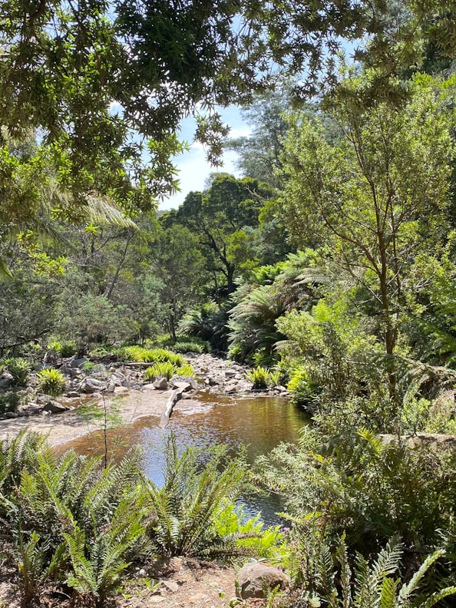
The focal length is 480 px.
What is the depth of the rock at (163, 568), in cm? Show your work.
Edges: (147, 568), (182, 566)
Physical size: about 22.3 cm
Apparent size = sqrt((182 - 147)^2 + (568 - 566)^2) = 35 px
Depth = focal length * physical size / apparent size = 480 * 22.3 / 35 = 305.8 cm
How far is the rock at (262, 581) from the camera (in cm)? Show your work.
Edges: (235, 581), (289, 581)
Physical size: about 29.6 cm
Apparent size = 289 - 235 = 54 px
Depth = focal length * physical size / apparent size = 480 * 29.6 / 54 = 263.1 cm
